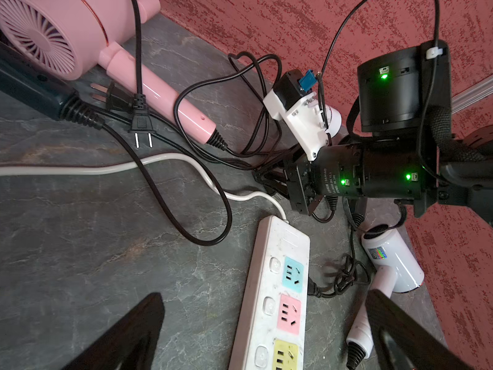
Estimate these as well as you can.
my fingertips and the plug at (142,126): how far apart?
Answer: approximately 8.6 inches
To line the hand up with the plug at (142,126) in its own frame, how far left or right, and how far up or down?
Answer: left 5.3 inches / up 1.5 inches
